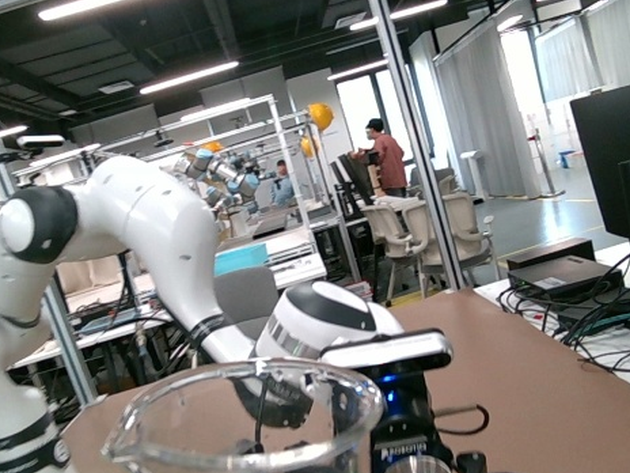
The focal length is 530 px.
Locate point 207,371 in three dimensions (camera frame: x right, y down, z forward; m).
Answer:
(-0.029, 0.037, 0.141)

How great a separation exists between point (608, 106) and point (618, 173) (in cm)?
13.6

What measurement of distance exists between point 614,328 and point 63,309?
1.449 meters

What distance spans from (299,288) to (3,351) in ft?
1.931

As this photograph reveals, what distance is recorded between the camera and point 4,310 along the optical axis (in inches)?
32.24

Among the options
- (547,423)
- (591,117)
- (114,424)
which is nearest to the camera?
(547,423)

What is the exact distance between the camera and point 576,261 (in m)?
1.359

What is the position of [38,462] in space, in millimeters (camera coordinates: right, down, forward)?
(-466, 381, 862)

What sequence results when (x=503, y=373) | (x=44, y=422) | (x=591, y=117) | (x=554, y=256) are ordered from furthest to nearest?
(x=554, y=256)
(x=591, y=117)
(x=503, y=373)
(x=44, y=422)

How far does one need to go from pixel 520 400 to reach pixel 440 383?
0.570ft

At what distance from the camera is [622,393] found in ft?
2.629

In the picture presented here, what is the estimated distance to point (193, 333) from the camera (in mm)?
691

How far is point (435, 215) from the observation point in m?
1.561

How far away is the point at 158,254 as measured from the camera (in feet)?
2.364

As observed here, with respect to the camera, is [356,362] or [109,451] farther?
[356,362]

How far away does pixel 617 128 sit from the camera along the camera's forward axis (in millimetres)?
1036

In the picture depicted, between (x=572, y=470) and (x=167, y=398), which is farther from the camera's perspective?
(x=572, y=470)

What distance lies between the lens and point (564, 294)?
1.209 m

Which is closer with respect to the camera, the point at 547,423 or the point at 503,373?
the point at 547,423

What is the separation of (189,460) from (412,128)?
4.911 feet

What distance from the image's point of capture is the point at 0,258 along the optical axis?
0.774 meters

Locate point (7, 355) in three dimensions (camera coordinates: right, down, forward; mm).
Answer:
(-496, 192, 832)

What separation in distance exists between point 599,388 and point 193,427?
34.47 inches
